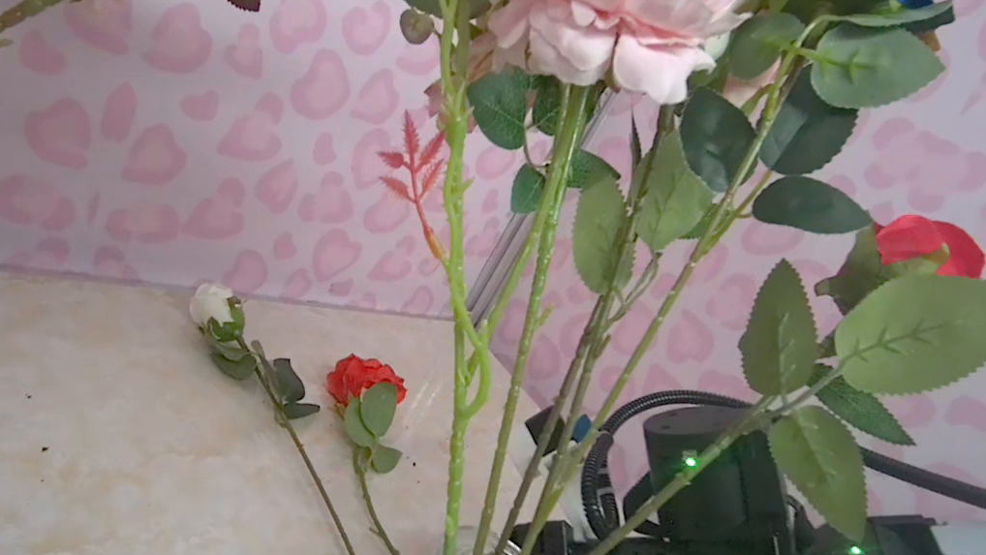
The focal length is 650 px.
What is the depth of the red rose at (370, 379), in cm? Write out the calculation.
Physical size ≈ 8.1 cm
Opposite edges: (325, 383), (400, 377)
Apparent size = √((400 − 325)² + (383 − 377)²) = 75 px
Distance = focal length × physical size / apparent size = 650 × 8.1 / 75 = 70.2 cm
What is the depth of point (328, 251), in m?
0.85
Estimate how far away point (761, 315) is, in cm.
28.0
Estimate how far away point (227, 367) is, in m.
0.64
